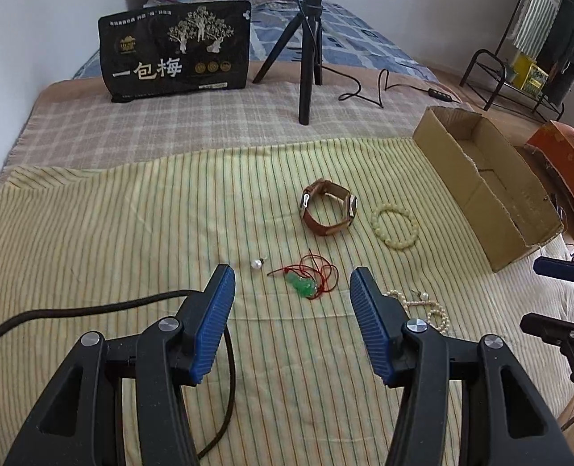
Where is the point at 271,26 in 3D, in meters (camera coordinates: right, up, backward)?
(-0.051, 0.635, -0.673)

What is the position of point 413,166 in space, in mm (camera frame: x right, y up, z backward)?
(180, 91, -351)

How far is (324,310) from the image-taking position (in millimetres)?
229

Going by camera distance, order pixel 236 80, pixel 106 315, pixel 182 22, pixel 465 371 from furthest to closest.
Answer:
pixel 236 80
pixel 182 22
pixel 106 315
pixel 465 371

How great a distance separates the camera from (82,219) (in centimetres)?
22.8

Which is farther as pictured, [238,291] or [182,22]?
[182,22]

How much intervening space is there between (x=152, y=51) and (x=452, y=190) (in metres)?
0.477

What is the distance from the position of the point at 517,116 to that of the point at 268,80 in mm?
2407

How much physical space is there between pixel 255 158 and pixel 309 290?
0.169 m

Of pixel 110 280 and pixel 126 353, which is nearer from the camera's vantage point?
pixel 126 353

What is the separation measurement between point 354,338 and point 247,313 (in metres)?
0.092

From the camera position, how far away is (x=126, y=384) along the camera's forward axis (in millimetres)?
168

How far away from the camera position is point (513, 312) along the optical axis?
0.246 metres

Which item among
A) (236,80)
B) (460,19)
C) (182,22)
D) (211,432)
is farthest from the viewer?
(460,19)

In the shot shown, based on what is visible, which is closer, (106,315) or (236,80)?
(106,315)

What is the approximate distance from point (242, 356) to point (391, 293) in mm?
145

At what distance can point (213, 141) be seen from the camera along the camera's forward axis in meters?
0.316

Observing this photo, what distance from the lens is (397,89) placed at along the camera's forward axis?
0.495 m

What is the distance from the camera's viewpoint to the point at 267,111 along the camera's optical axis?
0.373m

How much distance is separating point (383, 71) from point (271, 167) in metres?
0.453

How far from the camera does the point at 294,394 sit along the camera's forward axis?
0.189 meters

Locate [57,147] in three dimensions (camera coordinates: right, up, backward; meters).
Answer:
(-0.324, 0.108, -0.272)

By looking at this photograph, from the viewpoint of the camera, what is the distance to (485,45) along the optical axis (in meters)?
1.395
